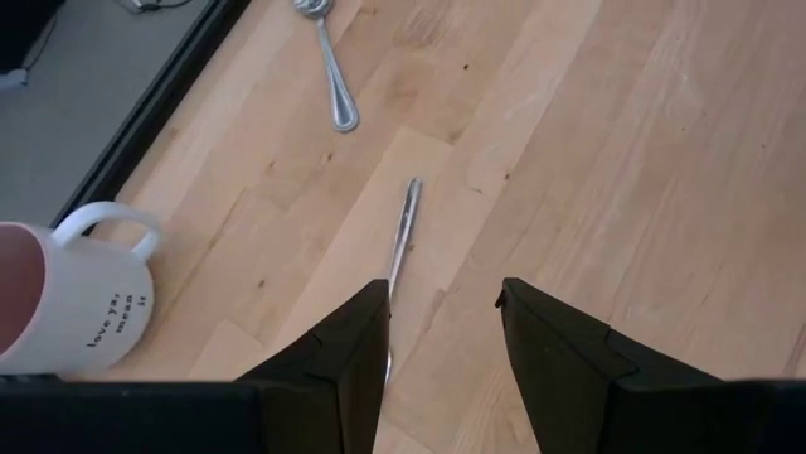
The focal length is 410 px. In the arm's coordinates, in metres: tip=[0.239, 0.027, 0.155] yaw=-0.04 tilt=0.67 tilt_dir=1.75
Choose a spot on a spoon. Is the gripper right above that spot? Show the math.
Spoon: pixel (343, 105)
Where the gripper would land: (466, 334)
Error right in the image ≈ -0.091 m
Error up in the image ≈ 0.183 m
Image right, in the arm's axes = (cos(yaw), sin(yaw)) = (cos(-0.04), sin(-0.04)) = (0.999, -0.040)
Image up, in the arm's axes = (-sin(yaw), cos(yaw)) = (0.040, 0.999)
Move = error right · image right + error up · image up = -0.091 · (0.999, -0.040) + 0.183 · (0.040, 0.999) = (-0.084, 0.186) m
Goal = tip + move = (0.239, 0.027) + (-0.084, 0.186) = (0.155, 0.213) m
Length of the move = √((-0.084)² + 0.186²) = 0.204 m
Lined up (within 0.02 m)? 0.204 ≥ 0.02, so no
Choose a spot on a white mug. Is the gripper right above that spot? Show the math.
White mug: pixel (77, 285)
Where the gripper would land: (466, 334)
Error right in the image ≈ -0.242 m
Error up in the image ≈ 0.030 m
Image right, in the arm's axes = (cos(yaw), sin(yaw)) = (cos(-0.04), sin(-0.04)) = (0.999, -0.040)
Image up, in the arm's axes = (-sin(yaw), cos(yaw)) = (0.040, 0.999)
Move = error right · image right + error up · image up = -0.242 · (0.999, -0.040) + 0.030 · (0.040, 0.999) = (-0.241, 0.040) m
Goal = tip + move = (0.239, 0.027) + (-0.241, 0.040) = (-0.002, 0.067) m
Length of the move = √((-0.241)² + 0.040²) = 0.244 m
Lined up (within 0.02 m)? 0.244 ≥ 0.02, so no
